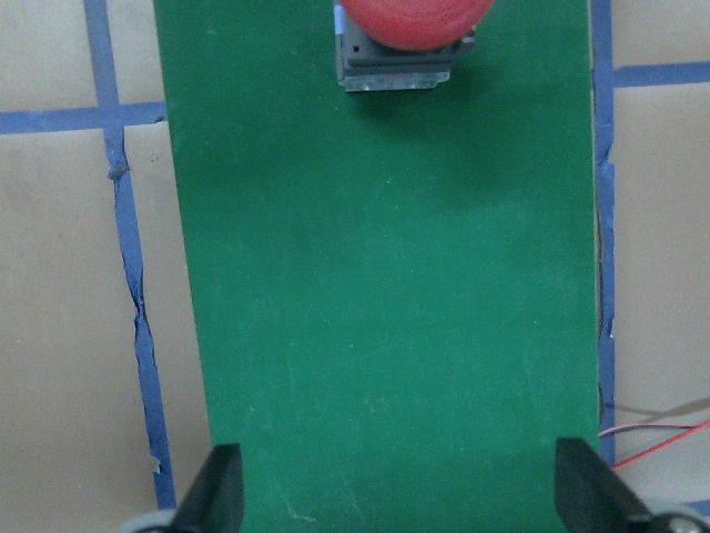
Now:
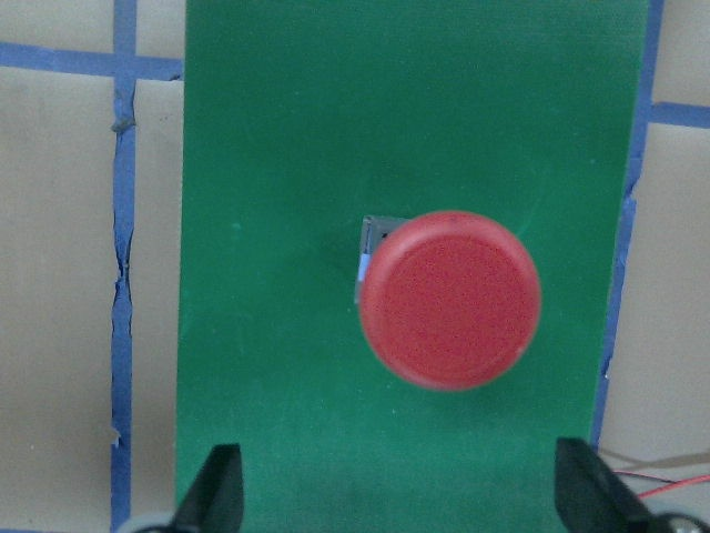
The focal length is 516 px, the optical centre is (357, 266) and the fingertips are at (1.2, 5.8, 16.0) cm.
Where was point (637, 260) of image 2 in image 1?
[624, 222]
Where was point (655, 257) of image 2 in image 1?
[640, 215]
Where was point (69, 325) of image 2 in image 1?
[97, 367]
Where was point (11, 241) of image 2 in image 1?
[31, 296]
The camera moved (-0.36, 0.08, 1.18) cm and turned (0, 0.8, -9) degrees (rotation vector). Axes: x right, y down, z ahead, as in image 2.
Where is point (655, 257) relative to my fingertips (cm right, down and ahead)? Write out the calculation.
Match in image 1: (640, 215)
Lens distortion: small
Without the rotation = (640, 215) rotated by (0, -0.8, 9) degrees = (635, 259)
Parallax in x = 635 - 655 = -20 px
Pixels from centre = 635 - 357 = 278 px
Depth = (focal length * move right - pixels from centre * move ahead) / parallax = (516 * (-0.36) - 278 * 1.18) / (-20) = (-185.76 - 328.04) / (-20) = -513.8 / (-20) = 25.7 cm
Right of the camera = (x - centre x) * depth / focal length = (655 - 357) * 25.7 / 516 = 14.8 cm
Down from the camera = (y - centre y) * depth / focal length = (257 - 266) * 25.7 / 516 = -0.4 cm
Offset = (right, down, depth) - fingertips = (14.8, -0.4, 25.7) - (1.2, 5.8, 16.0) = (13.6, -6.2, 9.7) cm
Would the fingertips close on that exact spot? no
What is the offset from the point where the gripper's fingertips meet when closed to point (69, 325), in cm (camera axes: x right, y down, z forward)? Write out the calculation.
Match in image 1: (97, 367)
Lens distortion: small
Without the rotation = (97, 367) rotated by (0, -0.8, 9) degrees = (75, 325)
Parallax in x = 75 - 69 = 6 px, too small to triangulate
Depth by eye: about 25.0 cm
Right of the camera = (x - centre x) * depth / focal length = (69 - 357) * 25.0 / 516 = -14.0 cm
Down from the camera = (y - centre y) * depth / focal length = (325 - 266) * 25.0 / 516 = 2.9 cm
Offset = (right, down, depth) - fingertips = (-14.0, 2.9, 25.0) - (1.2, 5.8, 16.0) = (-15.2, -2.9, 9.0) cm
Would the fingertips close on that exact spot? no
